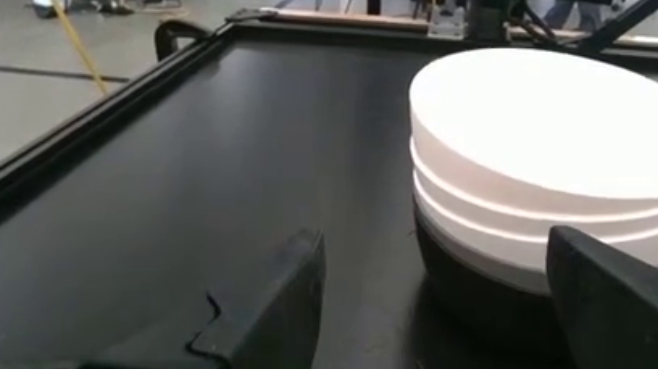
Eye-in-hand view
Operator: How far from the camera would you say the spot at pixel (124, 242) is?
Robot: 372 millimetres
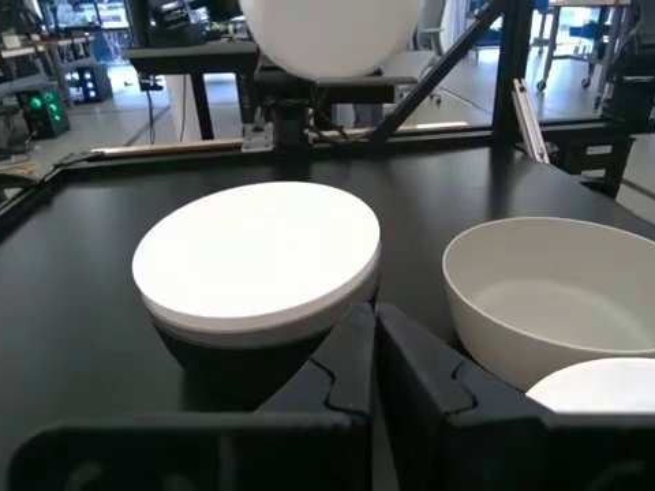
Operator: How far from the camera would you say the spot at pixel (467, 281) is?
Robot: 341 millimetres
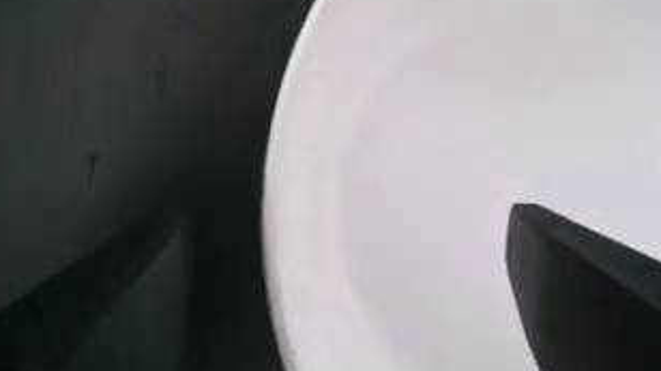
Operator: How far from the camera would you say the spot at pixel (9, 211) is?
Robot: 165 millimetres
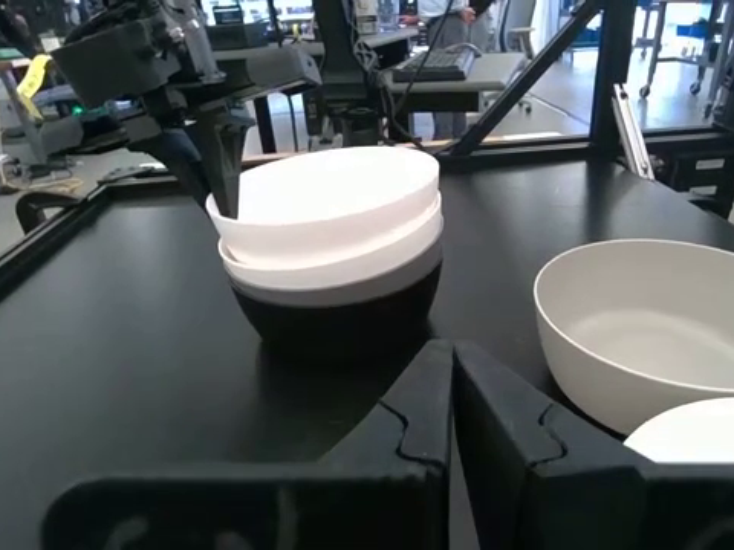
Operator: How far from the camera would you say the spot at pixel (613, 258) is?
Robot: 337 millimetres
